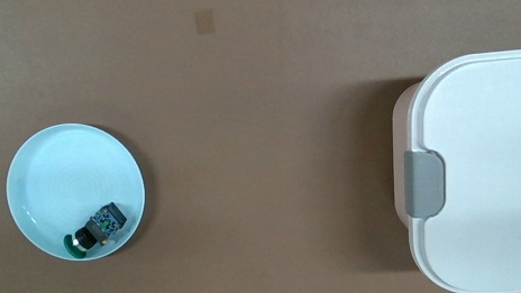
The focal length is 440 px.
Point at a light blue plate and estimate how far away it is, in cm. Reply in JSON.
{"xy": [72, 168], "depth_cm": 57.8}
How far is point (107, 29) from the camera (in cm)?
55.7
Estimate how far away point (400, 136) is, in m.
0.477
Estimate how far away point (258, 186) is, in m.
0.577
